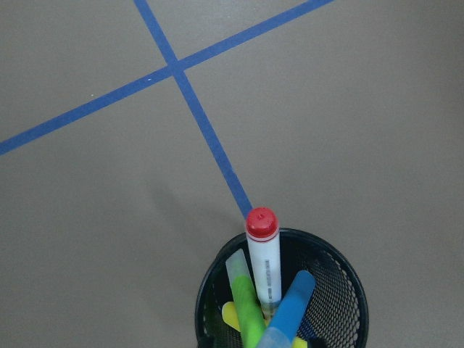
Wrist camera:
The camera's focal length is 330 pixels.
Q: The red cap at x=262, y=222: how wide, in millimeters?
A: 14 millimeters
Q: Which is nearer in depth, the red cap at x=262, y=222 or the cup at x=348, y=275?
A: the red cap
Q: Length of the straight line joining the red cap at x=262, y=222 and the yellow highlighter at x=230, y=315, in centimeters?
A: 10.1 centimeters
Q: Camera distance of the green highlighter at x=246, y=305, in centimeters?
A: 20.2 centimeters
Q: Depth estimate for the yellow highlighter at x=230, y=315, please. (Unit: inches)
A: 8.7 inches
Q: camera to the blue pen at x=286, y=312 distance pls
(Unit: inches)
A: 7.5 inches
